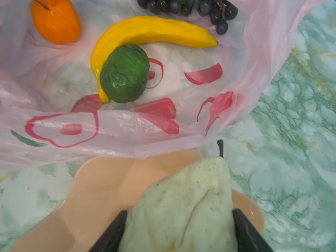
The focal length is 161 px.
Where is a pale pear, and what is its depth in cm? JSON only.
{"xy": [183, 226], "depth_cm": 7.2}
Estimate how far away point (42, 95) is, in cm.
21.6
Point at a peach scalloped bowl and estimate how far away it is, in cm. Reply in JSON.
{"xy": [96, 186], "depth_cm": 16.6}
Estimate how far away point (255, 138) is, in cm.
25.5
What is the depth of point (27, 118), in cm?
15.0
